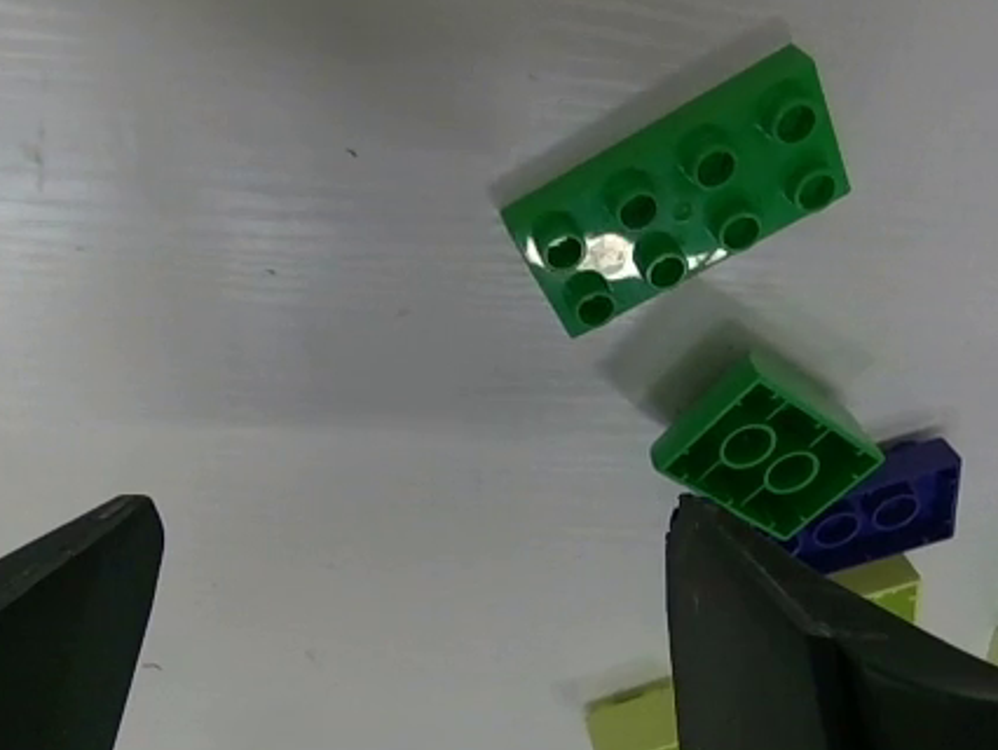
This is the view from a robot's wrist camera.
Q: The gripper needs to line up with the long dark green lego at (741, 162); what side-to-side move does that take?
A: right 67 mm
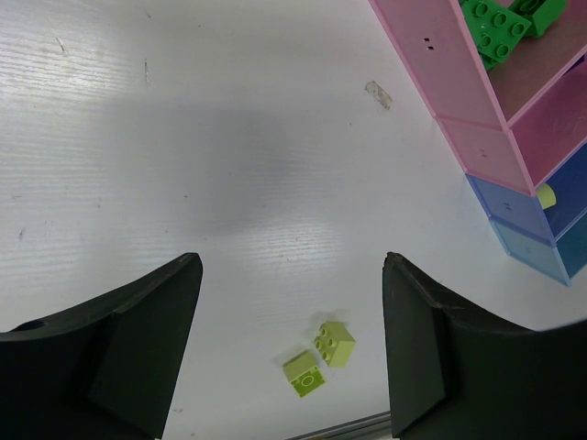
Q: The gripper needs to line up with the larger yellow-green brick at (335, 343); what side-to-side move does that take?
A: right 45 mm
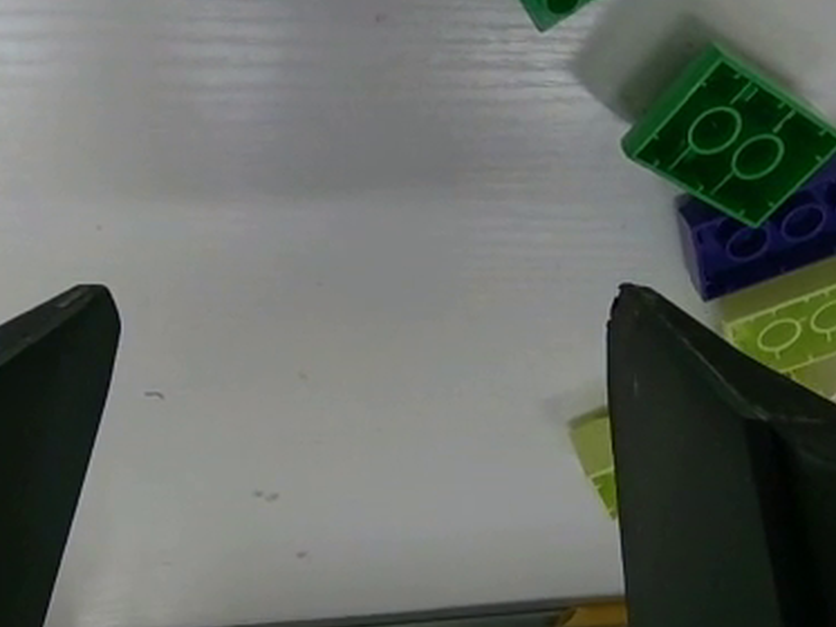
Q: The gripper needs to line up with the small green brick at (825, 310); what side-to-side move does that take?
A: right 139 mm
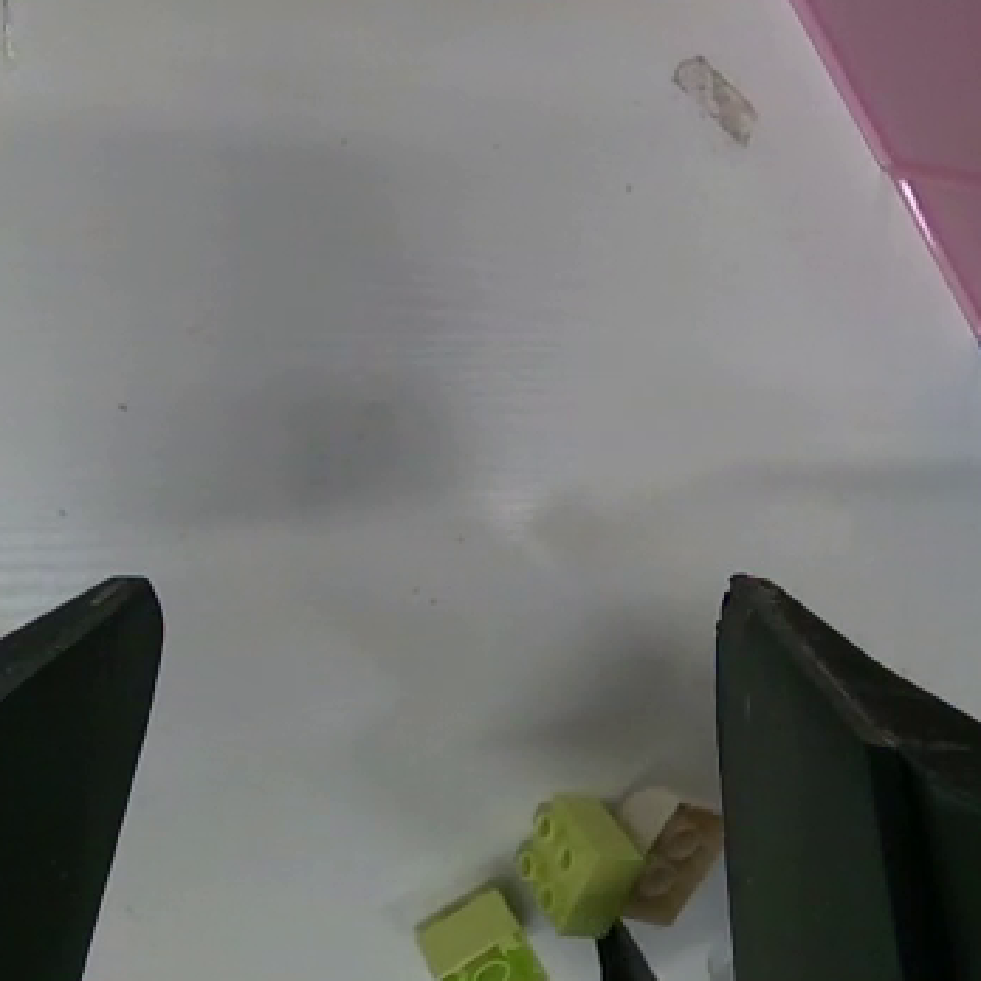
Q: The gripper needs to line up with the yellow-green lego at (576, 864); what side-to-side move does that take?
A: right 47 mm
